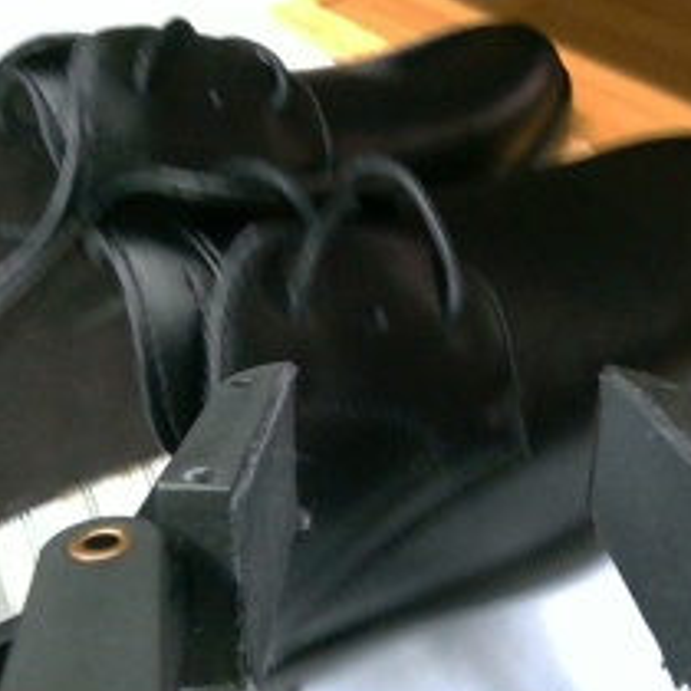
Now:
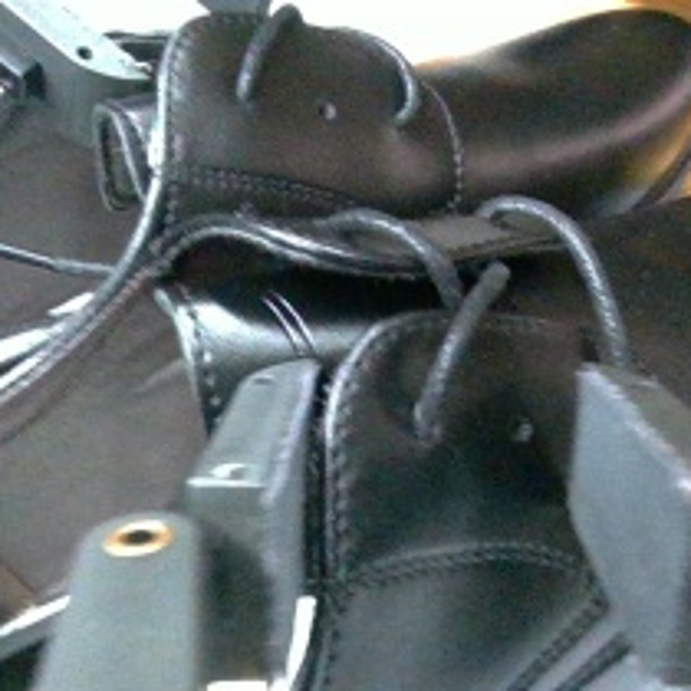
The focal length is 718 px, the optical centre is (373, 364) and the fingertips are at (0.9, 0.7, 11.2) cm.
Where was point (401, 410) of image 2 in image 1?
[278, 292]
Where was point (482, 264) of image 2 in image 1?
[329, 193]
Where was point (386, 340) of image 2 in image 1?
[266, 250]
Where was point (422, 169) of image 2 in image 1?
[299, 147]
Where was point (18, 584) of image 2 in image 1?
out of view
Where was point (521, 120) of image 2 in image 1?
[388, 111]
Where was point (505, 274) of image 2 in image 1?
[350, 198]
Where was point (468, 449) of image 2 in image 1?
[334, 331]
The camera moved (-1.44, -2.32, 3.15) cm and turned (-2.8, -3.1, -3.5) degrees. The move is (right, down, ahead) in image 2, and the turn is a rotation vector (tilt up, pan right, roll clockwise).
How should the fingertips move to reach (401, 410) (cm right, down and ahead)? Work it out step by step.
Match in image 1: (278, 292)
Lens distortion: small
With the camera's turn undone = (278, 292) rotated by (2.8, 3.1, 3.5) degrees = (322, 252)
Shift in y = 252 - 410 = -158 px
Pixels from centre = 252 - 364 = -112 px
Depth = (focal length * move down - pixels from centre * move ahead) / shift = (718 * (-2.32) - (-112) * 3.15) / (-158) = (-1665.76 - (-352.8)) / (-158) = -1312.96 / (-158) = 8.3 cm
Right of the camera = (x - centre x) * depth / focal length = (401 - 373) * 8.3 / 718 = 0.3 cm
Down from the camera = (y - centre y) * depth / focal length = (410 - 364) * 8.3 / 718 = 0.5 cm
Offset = (right, down, depth) - fingertips = (0.3, 0.5, 8.3) - (0.9, 0.7, 11.2) = (-0.6, -0.2, -2.9) cm
Between the fingers? maybe
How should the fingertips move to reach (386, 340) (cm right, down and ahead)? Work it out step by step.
Match in image 1: (266, 250)
Lens distortion: small
With the camera's turn undone = (266, 250) rotated by (2.8, 3.1, 3.5) degrees = (313, 209)
Shift in y = 209 - 340 = -131 px
Pixels from centre = 209 - 364 = -155 px
Depth = (focal length * move down - pixels from centre * move ahead) / shift = (718 * (-2.32) - (-155) * 3.15) / (-131) = (-1665.76 - (-488.25)) / (-131) = -1177.51 / (-131) = 9.0 cm
Right of the camera = (x - centre x) * depth / focal length = (386 - 373) * 9.0 / 718 = 0.2 cm
Down from the camera = (y - centre y) * depth / focal length = (340 - 364) * 9.0 / 718 = -0.3 cm
Offset = (right, down, depth) - fingertips = (0.2, -0.3, 9.0) - (0.9, 0.7, 11.2) = (-0.7, -1.0, -2.2) cm
Between the fingers? maybe
